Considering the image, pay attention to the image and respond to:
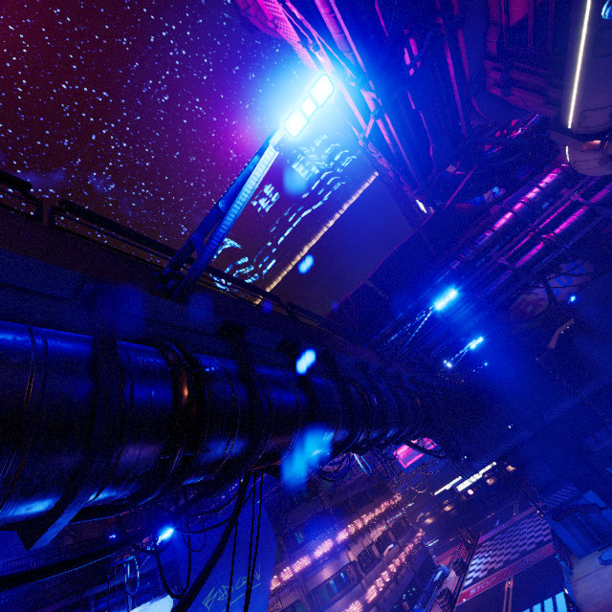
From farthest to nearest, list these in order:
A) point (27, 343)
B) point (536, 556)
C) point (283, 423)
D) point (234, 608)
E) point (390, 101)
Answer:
point (536, 556)
point (234, 608)
point (390, 101)
point (283, 423)
point (27, 343)

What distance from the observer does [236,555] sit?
18266 mm

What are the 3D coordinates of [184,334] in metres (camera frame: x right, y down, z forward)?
(-1.85, 0.43, 4.63)

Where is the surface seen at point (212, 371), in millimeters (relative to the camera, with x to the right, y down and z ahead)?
(-1244, 874, 4082)

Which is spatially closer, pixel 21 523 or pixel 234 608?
pixel 21 523

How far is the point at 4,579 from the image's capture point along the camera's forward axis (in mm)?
2697

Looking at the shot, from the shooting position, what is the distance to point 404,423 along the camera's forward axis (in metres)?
9.16

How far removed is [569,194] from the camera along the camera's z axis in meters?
17.8

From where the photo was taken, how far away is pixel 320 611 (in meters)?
26.4

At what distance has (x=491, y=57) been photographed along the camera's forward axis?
9070mm

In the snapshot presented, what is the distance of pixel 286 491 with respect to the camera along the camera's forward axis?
2417 cm

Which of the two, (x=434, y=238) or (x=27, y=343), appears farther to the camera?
(x=434, y=238)

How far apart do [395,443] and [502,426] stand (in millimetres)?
21056

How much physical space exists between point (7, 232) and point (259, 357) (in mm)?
4116

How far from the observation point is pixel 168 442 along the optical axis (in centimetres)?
324

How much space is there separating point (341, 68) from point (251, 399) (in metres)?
9.72

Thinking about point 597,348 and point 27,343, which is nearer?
point 27,343

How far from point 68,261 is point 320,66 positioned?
1196 centimetres

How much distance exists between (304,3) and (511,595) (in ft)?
122

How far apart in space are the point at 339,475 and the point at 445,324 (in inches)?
511

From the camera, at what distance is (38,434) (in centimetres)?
238

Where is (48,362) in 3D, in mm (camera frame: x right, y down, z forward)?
(-2191, 484, 2602)

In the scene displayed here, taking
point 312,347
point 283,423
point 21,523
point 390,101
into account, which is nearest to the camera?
point 21,523
